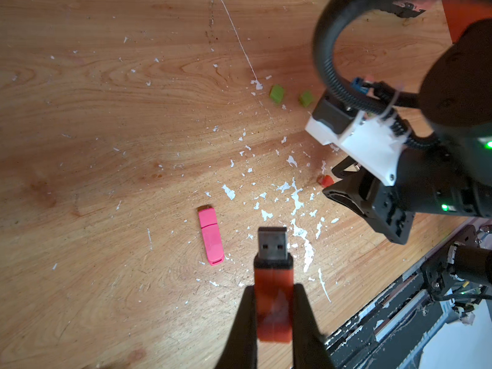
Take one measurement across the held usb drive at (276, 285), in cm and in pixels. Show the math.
True size: about 1.5 cm
Edges: (254, 285), (293, 285)
Size in the image = 293 - 254 = 39 px
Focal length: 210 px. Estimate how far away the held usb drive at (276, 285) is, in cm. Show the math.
Depth = focal length * true size / size in the image = 210 * 1.5 / 39 = 8.1 cm
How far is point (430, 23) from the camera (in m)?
0.473
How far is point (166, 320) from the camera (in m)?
0.215
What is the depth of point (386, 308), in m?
0.346
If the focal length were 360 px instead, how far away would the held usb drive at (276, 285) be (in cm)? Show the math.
Depth = focal length * true size / size in the image = 360 * 1.5 / 39 = 13.8 cm
